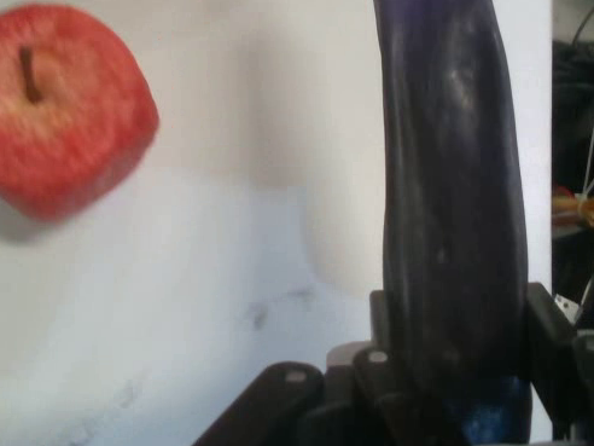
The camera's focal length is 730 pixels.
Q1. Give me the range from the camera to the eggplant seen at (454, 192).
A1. 16.3 cm

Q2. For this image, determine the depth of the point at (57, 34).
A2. 24.1 cm

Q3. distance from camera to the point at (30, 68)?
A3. 23.8 cm

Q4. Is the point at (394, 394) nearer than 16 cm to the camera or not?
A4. yes

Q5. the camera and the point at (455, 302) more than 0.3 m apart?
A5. no

